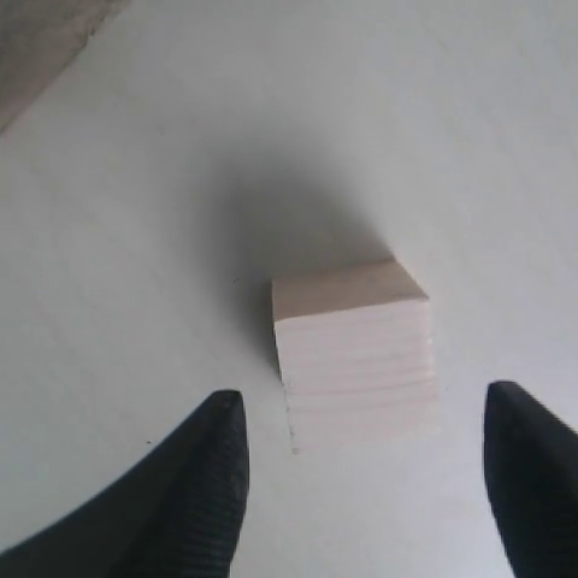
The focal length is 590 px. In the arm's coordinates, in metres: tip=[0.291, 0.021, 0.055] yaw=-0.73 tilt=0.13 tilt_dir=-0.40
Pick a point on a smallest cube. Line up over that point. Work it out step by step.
Smallest cube: pixel (351, 325)
Going straight down, the gripper lands at: (345, 363)
Error right in the image: about 0.001 m
Error up in the image: about 0.011 m
Image right, in the arm's axes = (cos(yaw), sin(yaw)) = (cos(-0.73), sin(-0.73)) = (0.745, -0.667)
Image up, in the arm's axes = (-sin(yaw), cos(yaw)) = (0.667, 0.745)
Move = error right * image right + error up * image up = 0.001 * (0.745, -0.667) + 0.011 * (0.667, 0.745) = (0.008, 0.008) m
Target = tip + move = (0.291, 0.021) + (0.008, 0.008) = (0.299, 0.029) m
Distance to move = sqrt(0.008^2 + 0.008^2) = 0.011 m
Lined up before the move (within 0.02 m)? 0.011 < 0.02, so yes
